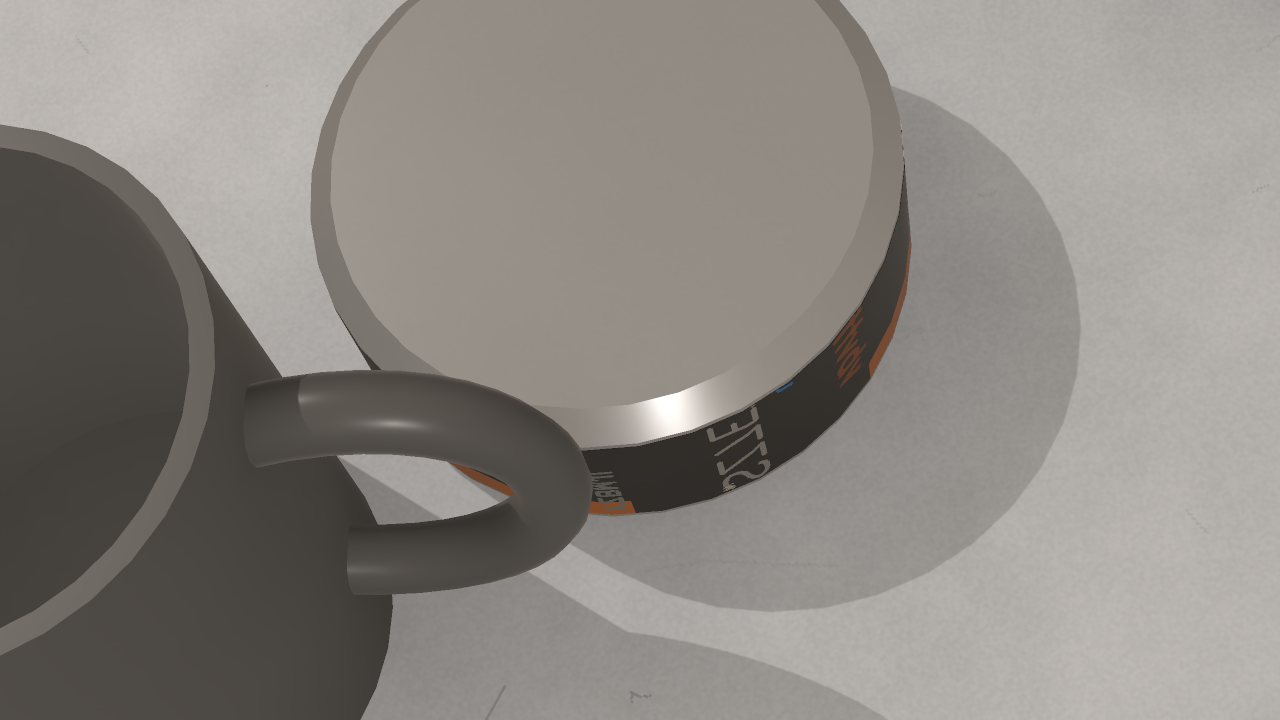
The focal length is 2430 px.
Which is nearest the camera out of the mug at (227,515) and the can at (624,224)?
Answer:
the mug
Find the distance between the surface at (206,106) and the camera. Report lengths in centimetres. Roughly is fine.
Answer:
39 cm
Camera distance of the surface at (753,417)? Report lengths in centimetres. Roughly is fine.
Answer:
33 cm
